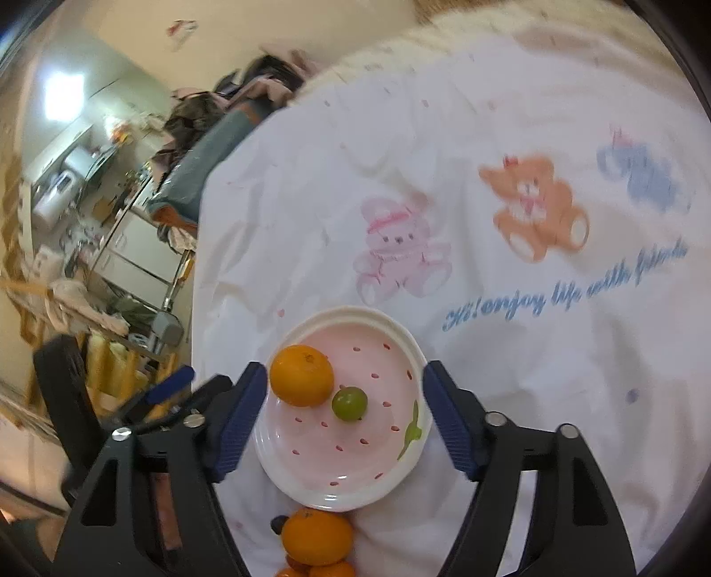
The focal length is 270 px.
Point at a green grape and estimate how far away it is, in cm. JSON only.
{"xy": [349, 405], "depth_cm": 22.7}
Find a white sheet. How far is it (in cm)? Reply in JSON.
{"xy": [378, 157], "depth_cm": 37.2}
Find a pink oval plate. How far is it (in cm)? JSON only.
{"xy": [329, 463], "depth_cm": 22.6}
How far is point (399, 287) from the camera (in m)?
0.27
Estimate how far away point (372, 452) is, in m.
0.21
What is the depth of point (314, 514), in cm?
17.6
